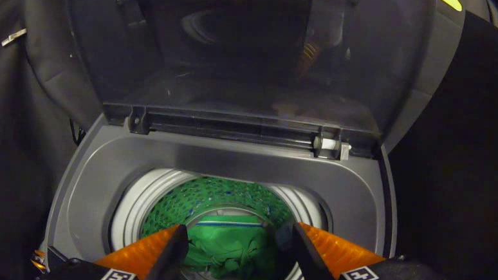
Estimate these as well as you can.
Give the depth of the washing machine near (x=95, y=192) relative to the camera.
Approximately 21 centimeters.
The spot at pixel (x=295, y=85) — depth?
Approximately 19 centimeters.
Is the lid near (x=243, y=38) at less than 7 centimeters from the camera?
No.
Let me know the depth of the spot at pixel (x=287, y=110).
Approximately 21 centimeters.
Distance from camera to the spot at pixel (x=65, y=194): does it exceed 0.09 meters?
Yes.
